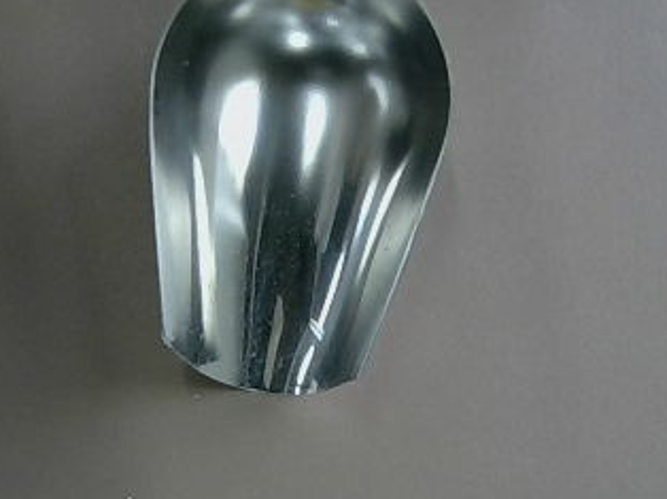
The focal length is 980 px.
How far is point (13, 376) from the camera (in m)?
0.349
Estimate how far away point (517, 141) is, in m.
0.359
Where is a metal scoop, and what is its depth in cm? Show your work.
Position in the image: (296, 183)
Endpoints: (149, 119), (447, 119)
Apparent size = 447 − 149 = 298 px
Physical size ≈ 9.6 cm
Distance = focal length × physical size ÷ apparent size = 980 × 9.6 ÷ 298 = 31.6 cm
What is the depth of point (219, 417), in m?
0.353
